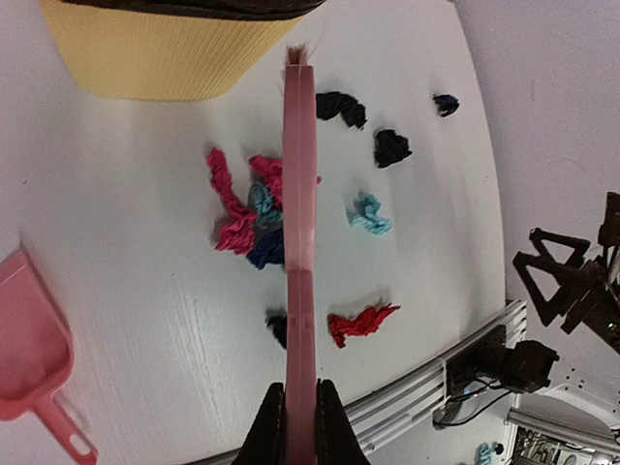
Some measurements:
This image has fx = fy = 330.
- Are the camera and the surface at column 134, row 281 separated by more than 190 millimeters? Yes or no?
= Yes.
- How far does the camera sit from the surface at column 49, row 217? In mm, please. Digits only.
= 250
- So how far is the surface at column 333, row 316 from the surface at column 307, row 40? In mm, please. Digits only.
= 357
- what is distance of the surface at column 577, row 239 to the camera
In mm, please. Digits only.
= 303
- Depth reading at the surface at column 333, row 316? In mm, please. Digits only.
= 386
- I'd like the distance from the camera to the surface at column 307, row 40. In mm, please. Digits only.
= 391
